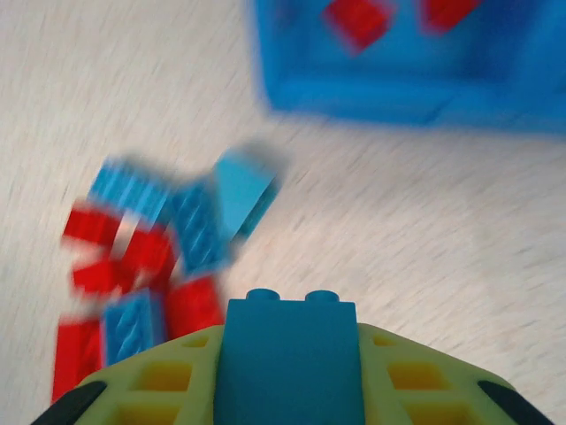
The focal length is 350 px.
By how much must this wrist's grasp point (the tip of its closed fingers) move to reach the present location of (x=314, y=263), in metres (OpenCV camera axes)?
(0.020, -0.001, 0.154)

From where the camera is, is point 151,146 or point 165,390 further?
point 151,146

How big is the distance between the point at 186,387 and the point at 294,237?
18.6cm

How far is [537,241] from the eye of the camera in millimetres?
225

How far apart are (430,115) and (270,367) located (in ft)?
0.63

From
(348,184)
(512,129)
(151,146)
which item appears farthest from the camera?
(151,146)

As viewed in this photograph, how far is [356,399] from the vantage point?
5.7 centimetres

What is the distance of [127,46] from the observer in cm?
31.2

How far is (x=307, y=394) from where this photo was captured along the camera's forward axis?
0.232 feet

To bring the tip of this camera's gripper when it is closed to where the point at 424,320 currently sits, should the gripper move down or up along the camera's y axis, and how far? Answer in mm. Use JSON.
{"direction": "down", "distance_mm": 34}

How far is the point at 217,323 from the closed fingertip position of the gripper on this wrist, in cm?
15.3

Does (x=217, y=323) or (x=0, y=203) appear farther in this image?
(x=0, y=203)

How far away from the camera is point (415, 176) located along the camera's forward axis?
0.25 meters

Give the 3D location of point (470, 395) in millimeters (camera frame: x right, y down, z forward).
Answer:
(32, 30, 58)

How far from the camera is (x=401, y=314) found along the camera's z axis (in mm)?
231

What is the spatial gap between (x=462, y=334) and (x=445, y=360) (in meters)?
0.18

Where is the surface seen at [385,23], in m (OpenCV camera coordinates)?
(0.074, -0.142, 0.253)

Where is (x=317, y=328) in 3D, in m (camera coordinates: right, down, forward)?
(0.008, 0.026, 0.080)

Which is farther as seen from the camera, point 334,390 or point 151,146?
point 151,146

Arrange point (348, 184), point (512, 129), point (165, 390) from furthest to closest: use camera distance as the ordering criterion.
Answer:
point (348, 184) → point (512, 129) → point (165, 390)

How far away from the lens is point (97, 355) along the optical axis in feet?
0.75

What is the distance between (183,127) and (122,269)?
12.2cm

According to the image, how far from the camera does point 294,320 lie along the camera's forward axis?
8.1 centimetres

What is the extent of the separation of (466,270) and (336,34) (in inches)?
7.97

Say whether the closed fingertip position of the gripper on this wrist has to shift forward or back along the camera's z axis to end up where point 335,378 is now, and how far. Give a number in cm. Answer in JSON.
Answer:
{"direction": "back", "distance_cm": 2.0}

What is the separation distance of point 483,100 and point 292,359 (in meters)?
0.19

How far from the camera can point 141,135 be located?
292 millimetres
